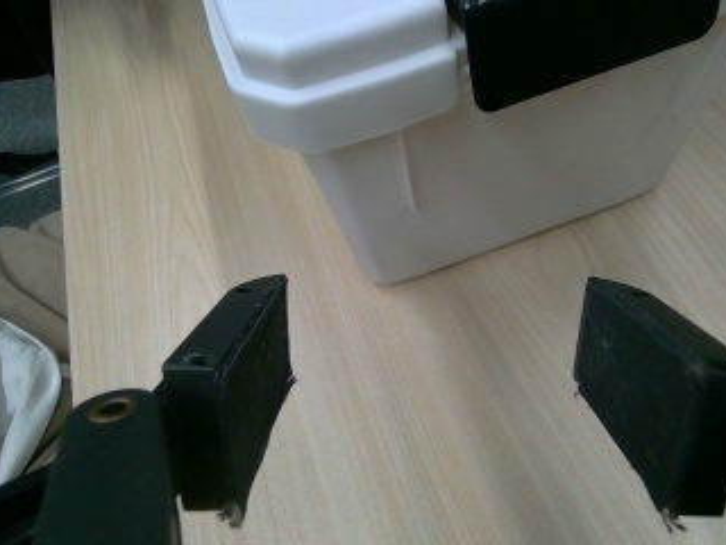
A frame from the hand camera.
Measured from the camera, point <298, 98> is 119mm away.
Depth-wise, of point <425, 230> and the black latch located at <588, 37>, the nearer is the black latch located at <588, 37>.
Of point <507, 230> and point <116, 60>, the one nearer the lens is point <507, 230>.
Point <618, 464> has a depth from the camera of 189mm.
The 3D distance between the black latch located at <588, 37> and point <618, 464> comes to 158mm.
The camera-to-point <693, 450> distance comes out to 68mm.
